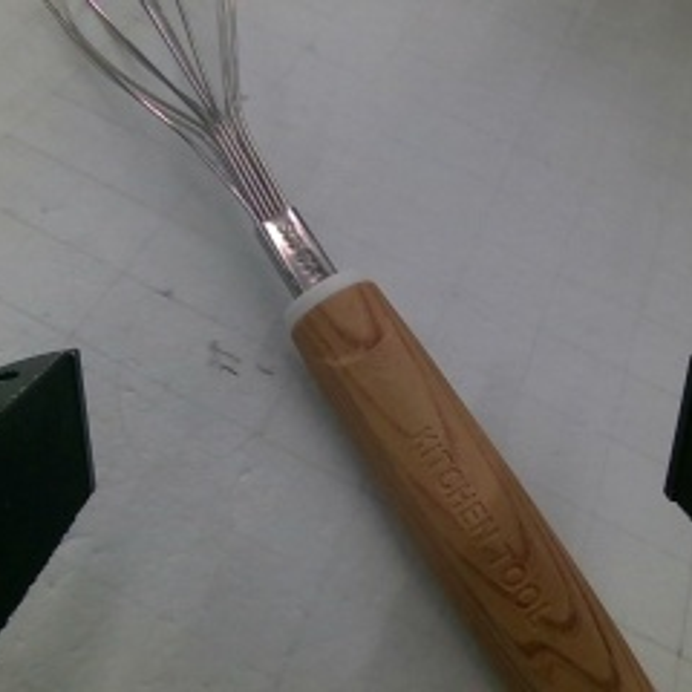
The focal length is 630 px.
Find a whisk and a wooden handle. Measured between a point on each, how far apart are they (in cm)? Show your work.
Whisk: pixel (506, 569), depth ≈ 11.3 cm
Wooden handle: pixel (543, 627), depth ≈ 11.0 cm
Difference in the image plane ≈ 1.1 cm
Depth difference = 11.3 − 11.0 = 0.3 cm
Distance = √(difference in the image plane² + depth difference²) = √(1.1² + 0.3²) = 1.1 cm
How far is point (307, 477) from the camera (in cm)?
13.2
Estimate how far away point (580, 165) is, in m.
0.196
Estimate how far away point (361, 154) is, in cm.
18.2
